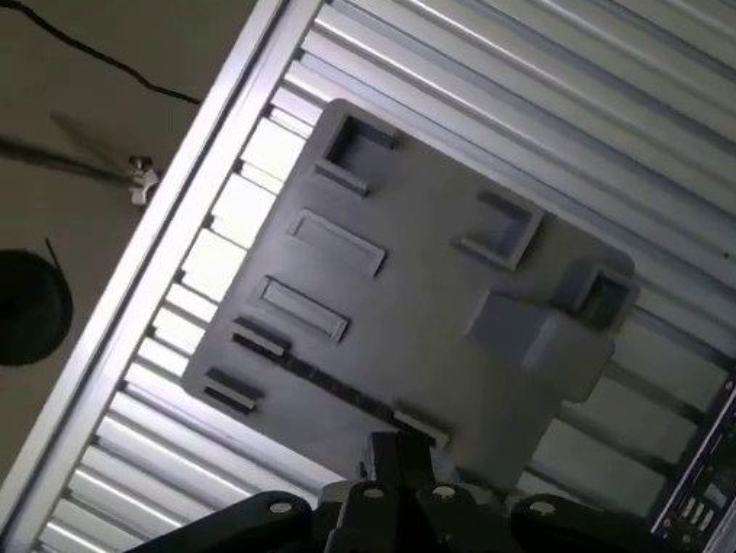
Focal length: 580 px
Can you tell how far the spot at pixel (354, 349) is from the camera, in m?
0.355 m
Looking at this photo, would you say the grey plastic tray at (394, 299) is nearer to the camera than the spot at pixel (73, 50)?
yes
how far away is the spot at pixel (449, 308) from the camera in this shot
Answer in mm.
356 mm
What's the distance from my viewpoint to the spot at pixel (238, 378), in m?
0.351 m
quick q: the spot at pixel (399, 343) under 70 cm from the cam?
yes
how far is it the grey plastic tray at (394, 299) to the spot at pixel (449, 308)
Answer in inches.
1.4 in
